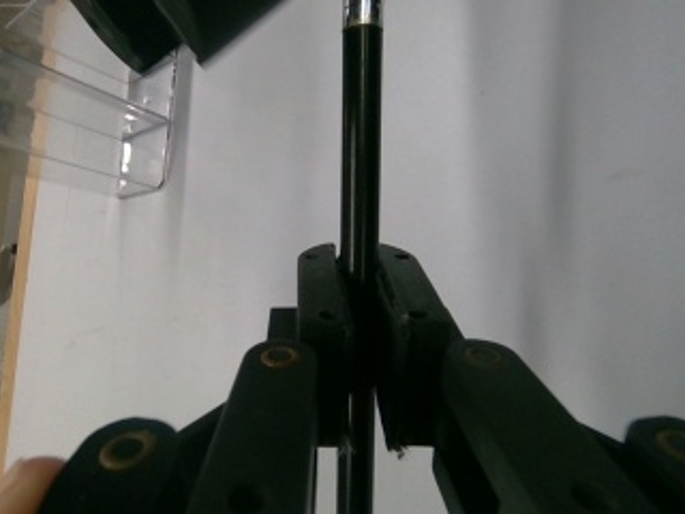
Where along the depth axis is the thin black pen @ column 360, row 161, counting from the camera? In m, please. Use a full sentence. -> The camera is separated from the thin black pen @ column 360, row 161 by 0.080 m.
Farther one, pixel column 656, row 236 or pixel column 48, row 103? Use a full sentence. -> Comparing how far pixel column 656, row 236 and pixel column 48, row 103 are from the camera, the farther is pixel column 48, row 103.
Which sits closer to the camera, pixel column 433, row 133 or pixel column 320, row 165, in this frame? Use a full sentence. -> Measured from the camera, the closer of pixel column 433, row 133 and pixel column 320, row 165 is pixel column 433, row 133.
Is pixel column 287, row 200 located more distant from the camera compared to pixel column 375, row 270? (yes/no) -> yes
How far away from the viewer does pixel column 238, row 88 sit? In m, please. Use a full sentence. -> The camera sees pixel column 238, row 88 at a depth of 0.247 m.
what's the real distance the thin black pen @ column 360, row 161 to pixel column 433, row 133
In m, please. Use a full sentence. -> The real-world distance between the thin black pen @ column 360, row 161 and pixel column 433, row 133 is approximately 0.105 m.
